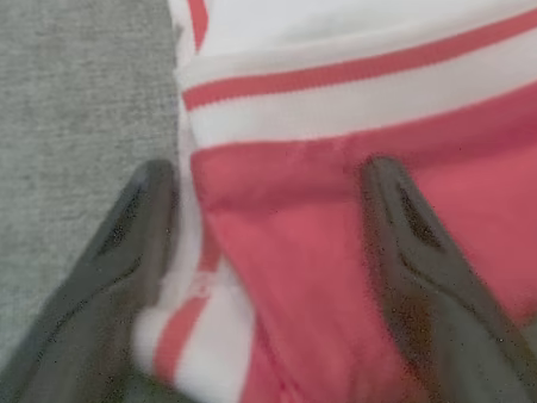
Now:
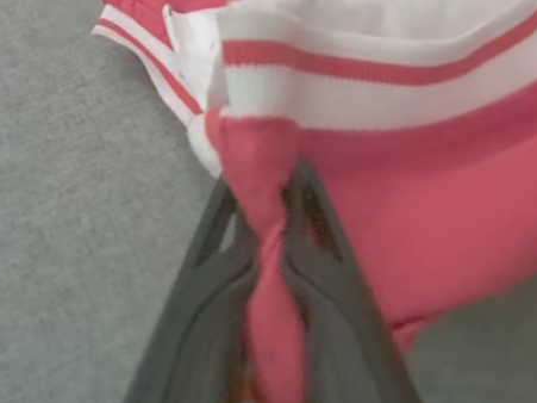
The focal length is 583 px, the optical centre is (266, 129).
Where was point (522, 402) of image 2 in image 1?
out of view
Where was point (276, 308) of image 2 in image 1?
moved
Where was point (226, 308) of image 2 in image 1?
on the gripper
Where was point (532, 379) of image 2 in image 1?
out of view
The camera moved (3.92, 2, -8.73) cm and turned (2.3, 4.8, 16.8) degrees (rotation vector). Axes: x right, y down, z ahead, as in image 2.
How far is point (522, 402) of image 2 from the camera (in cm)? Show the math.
Same point in image 1: out of view, so can't triangulate
Depth by eye ≈ 13.4 cm
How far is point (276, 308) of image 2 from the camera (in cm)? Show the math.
Same point in image 1: it moved, so can't triangulate
Depth by eye ≈ 7.8 cm
